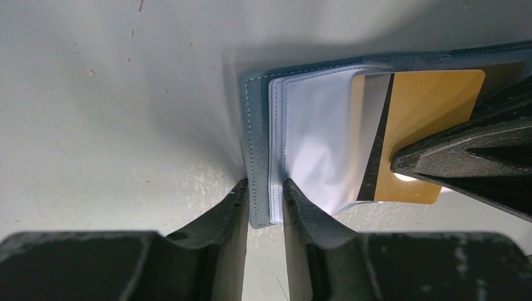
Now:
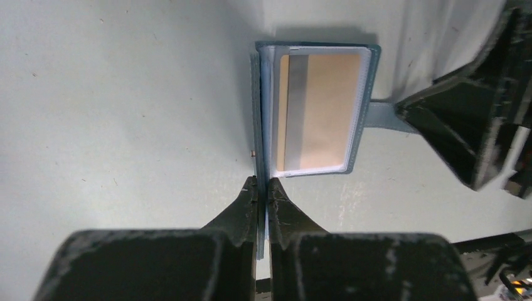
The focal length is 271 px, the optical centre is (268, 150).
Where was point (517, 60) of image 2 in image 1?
moved
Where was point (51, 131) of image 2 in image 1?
[23, 204]
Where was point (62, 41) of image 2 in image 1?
[32, 99]
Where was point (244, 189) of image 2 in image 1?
on the gripper
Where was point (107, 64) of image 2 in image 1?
[99, 125]
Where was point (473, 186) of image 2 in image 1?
moved
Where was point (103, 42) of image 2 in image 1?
[93, 99]
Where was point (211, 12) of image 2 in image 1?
[245, 60]
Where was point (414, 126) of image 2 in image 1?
moved
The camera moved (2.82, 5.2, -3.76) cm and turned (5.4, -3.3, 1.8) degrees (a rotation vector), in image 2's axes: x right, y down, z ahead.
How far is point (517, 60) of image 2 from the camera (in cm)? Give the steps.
Same point in image 1: it moved, so can't triangulate
Estimated depth ~ 10.4 cm
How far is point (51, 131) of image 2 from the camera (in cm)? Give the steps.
Same point in image 1: (23, 204)
Lens distortion: small
Without the rotation = (23, 204) rotated by (-5.4, 3.3, -1.8) degrees = (47, 235)
Disparity in y = 235 - 131 = 104 px
Pixels from centre = 235 - 150 = 85 px
Depth = (focal length * move down - pixels from centre * move ahead) / disparity = (271 * 5.2 - 85 * (-3.76)) / 104 = (1409.2 - (-319.6)) / 104 = 1728.8 / 104 = 16.6 cm
